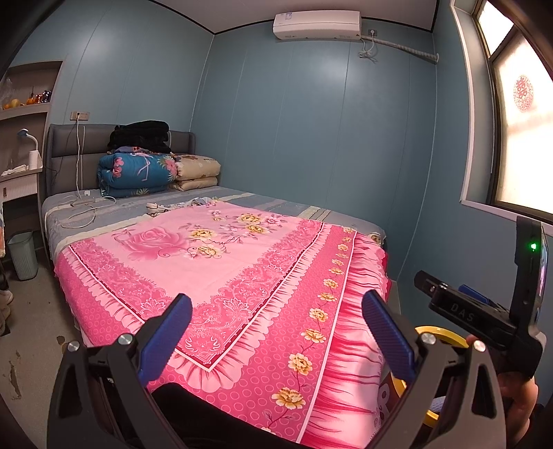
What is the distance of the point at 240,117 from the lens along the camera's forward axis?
2.06 meters

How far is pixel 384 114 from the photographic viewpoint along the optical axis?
1.47 meters

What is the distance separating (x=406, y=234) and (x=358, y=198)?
549 mm

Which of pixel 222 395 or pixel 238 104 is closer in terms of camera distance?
pixel 222 395

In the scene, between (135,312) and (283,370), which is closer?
(283,370)

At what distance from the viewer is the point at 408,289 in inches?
52.73

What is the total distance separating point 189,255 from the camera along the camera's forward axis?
28.14 inches

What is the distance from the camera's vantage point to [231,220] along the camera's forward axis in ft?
3.73

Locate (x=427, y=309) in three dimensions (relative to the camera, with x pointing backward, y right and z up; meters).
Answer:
(-0.865, 0.798, -0.396)

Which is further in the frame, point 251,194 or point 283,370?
point 251,194

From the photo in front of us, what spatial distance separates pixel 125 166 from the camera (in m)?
1.17

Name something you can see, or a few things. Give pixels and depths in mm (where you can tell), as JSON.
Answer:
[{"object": "pink floral cover", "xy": [221, 262], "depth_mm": 706}, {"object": "pale green waste basket", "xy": [22, 254]}, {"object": "window", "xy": [522, 138]}]

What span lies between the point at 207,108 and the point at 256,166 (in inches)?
43.22

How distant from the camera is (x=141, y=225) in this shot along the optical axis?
871 millimetres

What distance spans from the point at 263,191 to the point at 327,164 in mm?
707

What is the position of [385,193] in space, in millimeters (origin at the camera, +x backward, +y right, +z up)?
(-1647, 946, 362)

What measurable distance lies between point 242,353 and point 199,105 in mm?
2858

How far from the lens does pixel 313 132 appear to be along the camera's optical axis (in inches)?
70.37
